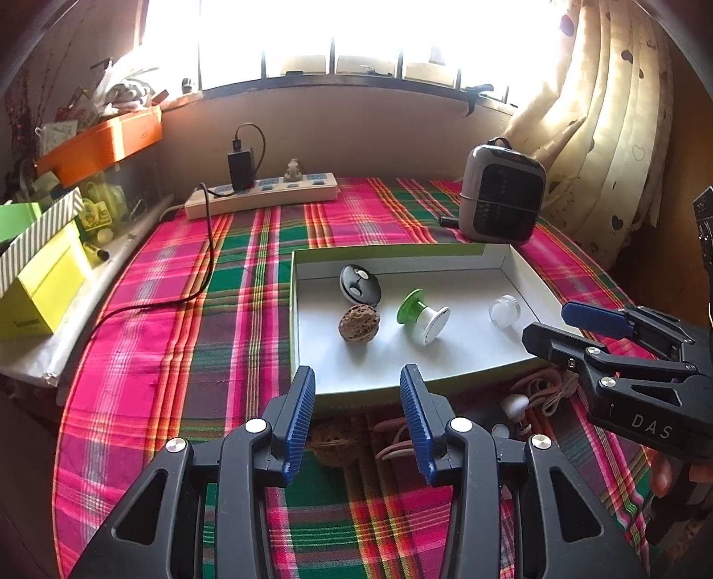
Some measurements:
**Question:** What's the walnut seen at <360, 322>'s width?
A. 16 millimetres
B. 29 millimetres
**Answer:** B. 29 millimetres

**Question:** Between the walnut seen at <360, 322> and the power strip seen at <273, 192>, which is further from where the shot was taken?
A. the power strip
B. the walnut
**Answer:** A. the power strip

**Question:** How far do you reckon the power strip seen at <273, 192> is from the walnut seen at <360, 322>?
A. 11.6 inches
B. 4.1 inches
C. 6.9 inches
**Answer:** A. 11.6 inches

